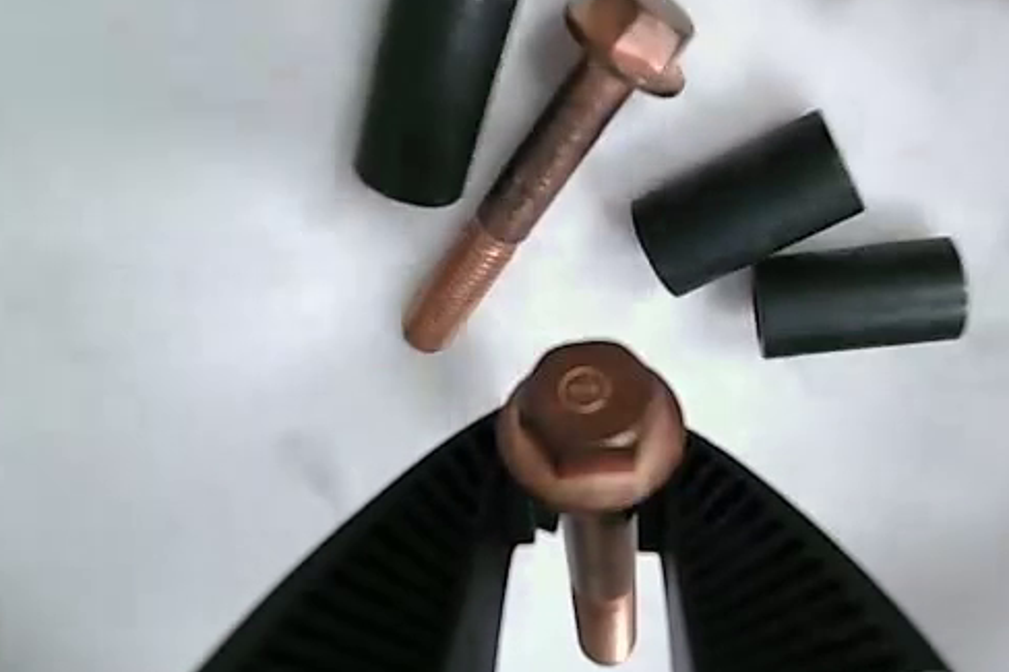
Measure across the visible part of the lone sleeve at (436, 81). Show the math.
Physical size ≈ 1.7 cm
Endpoints: (373, 62), (490, 97)
Size in pixels = √((490 − 373)² + (97 − 62)²) = 122 px
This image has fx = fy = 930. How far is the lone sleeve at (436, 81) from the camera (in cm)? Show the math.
Distance = focal length × physical size / size in pixels = 930 × 1.7 / 122 = 13.0 cm
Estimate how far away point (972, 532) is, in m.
0.200
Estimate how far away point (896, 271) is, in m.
0.151
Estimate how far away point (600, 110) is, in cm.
14.6
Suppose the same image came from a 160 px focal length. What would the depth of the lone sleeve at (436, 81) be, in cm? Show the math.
Distance = focal length × physical size / size in pixels = 160 × 1.7 / 122 = 2.2 cm
